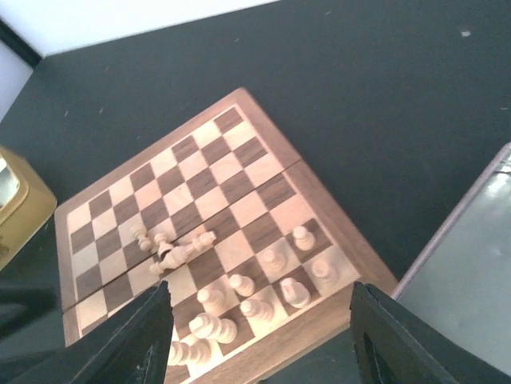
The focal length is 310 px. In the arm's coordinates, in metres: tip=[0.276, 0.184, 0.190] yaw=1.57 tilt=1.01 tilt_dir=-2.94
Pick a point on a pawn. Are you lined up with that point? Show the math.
Pawn: pixel (242, 284)
Spot straight below the gripper: (330, 344)
Error right in the image: about -0.059 m
Error up in the image: about 0.042 m
Image right, in the arm's axes = (cos(yaw), sin(yaw)) = (cos(1.57), sin(1.57)) = (0.001, 1.000)
Image up, in the arm's axes = (-sin(yaw), cos(yaw)) = (-1.000, 0.001)
Move = error right * image right + error up * image up = -0.059 * (0.001, 1.000) + 0.042 * (-1.000, 0.001) = (-0.042, -0.059) m
Goal = tip + move = (0.276, 0.184) + (-0.042, -0.059) = (0.234, 0.125) m
Distance to move = sqrt((-0.042)^2 + (-0.059)^2) = 0.072 m
Lined up (within 0.02 m)? 0.072 >= 0.02, so no
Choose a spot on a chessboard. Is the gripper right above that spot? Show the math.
Chessboard: pixel (224, 175)
Spot straight below the gripper: (330, 344)
Error right in the image: about -0.087 m
Error up in the image: about 0.161 m
Image right, in the arm's axes = (cos(yaw), sin(yaw)) = (cos(1.57), sin(1.57)) = (0.001, 1.000)
Image up, in the arm's axes = (-sin(yaw), cos(yaw)) = (-1.000, 0.001)
Move = error right * image right + error up * image up = -0.087 * (0.001, 1.000) + 0.161 * (-1.000, 0.001) = (-0.161, -0.087) m
Goal = tip + move = (0.276, 0.184) + (-0.161, -0.087) = (0.115, 0.097) m
Distance to move = sqrt((-0.161)^2 + (-0.087)^2) = 0.183 m
Lined up (within 0.02 m)? 0.183 >= 0.02, so no
